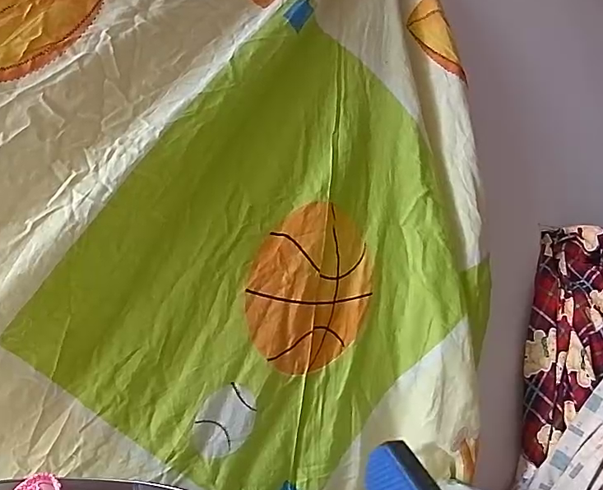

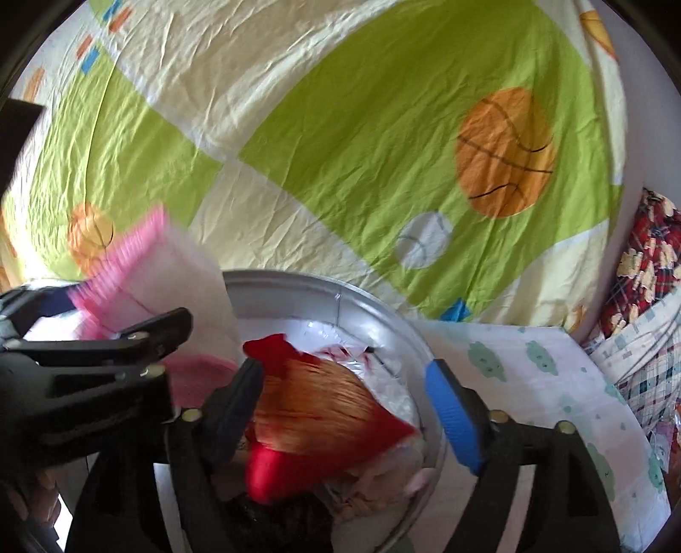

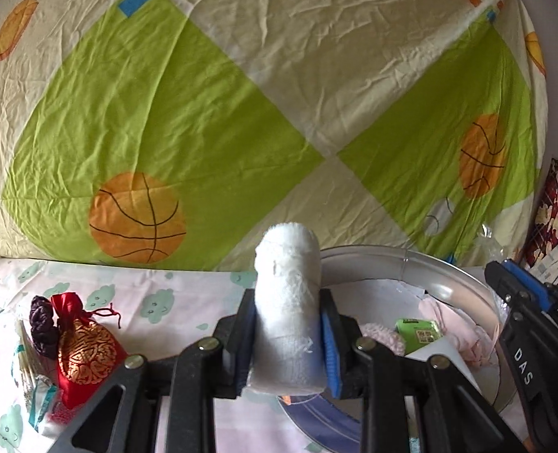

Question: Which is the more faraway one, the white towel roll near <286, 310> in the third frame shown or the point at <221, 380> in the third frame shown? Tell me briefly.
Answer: The white towel roll near <286, 310> in the third frame shown sits farther back.

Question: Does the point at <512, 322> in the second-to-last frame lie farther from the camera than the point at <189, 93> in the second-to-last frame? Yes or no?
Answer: Yes.

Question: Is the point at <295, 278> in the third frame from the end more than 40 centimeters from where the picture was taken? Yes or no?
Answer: Yes.

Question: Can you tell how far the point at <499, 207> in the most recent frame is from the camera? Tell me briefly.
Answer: I'd say 35.9 centimeters.

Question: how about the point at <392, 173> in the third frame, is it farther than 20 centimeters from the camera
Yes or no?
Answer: Yes.

